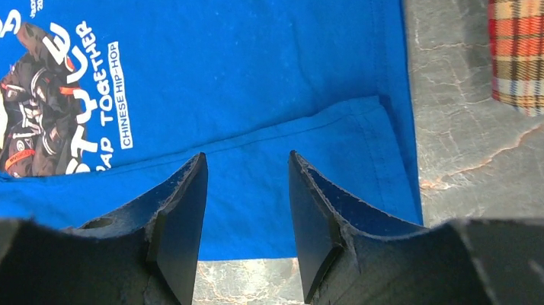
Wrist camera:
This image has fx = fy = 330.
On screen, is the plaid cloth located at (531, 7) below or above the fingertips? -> above
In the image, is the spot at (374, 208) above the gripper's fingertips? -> no
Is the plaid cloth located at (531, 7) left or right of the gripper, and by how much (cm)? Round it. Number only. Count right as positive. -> +12
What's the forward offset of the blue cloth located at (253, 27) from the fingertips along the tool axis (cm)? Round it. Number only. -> 13
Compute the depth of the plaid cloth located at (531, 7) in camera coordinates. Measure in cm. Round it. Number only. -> 14
